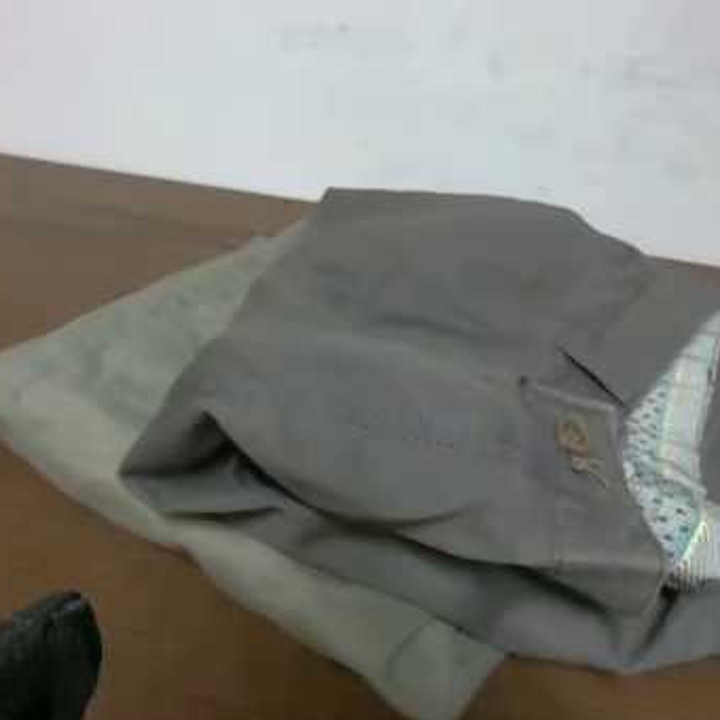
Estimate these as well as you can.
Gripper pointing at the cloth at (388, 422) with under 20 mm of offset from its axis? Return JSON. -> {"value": false}
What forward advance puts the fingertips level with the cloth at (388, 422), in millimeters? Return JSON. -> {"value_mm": 112}
